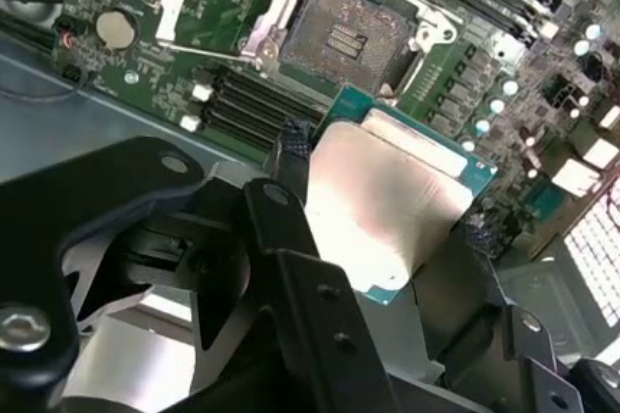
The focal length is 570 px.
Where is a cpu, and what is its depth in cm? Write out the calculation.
Location: (384, 206)
Opposite edges: (315, 146), (441, 242)
Size in pixels = √((441 − 315)² + (242 − 146)²) = 158 px
Physical size ≈ 4.3 cm
Depth = focal length × physical size ÷ size in pixels = 570 × 4.3 ÷ 158 = 15.5 cm
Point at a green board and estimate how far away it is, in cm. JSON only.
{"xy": [341, 35], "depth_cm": 30.6}
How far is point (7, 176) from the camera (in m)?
0.24
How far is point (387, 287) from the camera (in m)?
0.16
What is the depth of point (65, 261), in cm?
7.6
